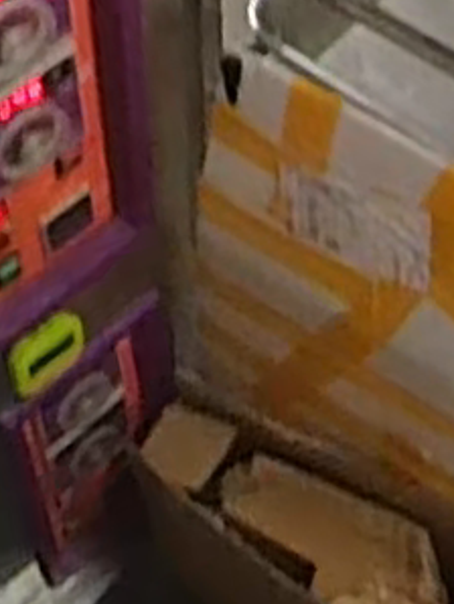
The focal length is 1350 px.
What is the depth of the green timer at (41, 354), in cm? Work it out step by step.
Endpoints: (10, 379), (83, 324)
Actual size ≈ 7.3 cm
Size in pixels = √((83 - 10)² + (379 - 324)²) = 91 px
Distance = focal length · actual size / size in pixels = 1350 · 7.3 / 91 = 108.3 cm
